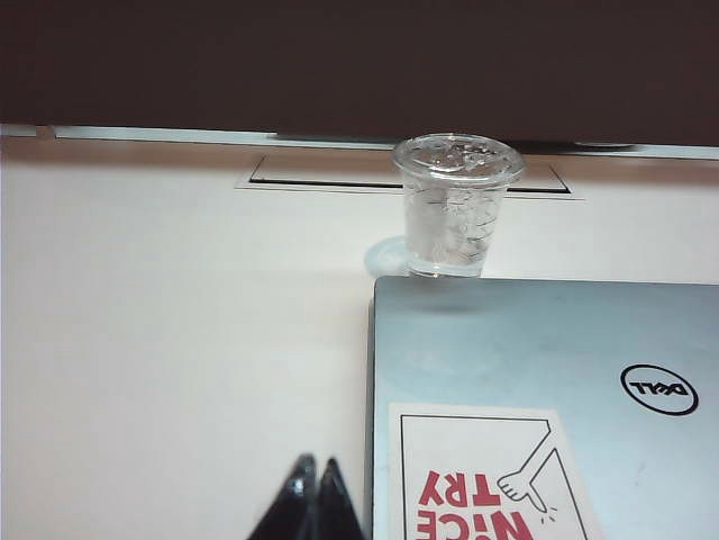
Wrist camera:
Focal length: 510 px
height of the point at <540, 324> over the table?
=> 0.7in
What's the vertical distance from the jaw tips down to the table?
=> 5.6in
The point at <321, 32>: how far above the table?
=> 5.7in
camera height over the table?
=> 8.8in
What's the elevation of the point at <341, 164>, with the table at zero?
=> 0.0in
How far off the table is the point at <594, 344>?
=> 0.7in
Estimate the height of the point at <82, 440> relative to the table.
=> 0.0in
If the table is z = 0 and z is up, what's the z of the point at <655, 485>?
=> 0.7in
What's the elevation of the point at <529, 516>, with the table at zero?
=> 0.7in
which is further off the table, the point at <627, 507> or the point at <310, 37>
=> the point at <310, 37>
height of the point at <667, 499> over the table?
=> 0.7in
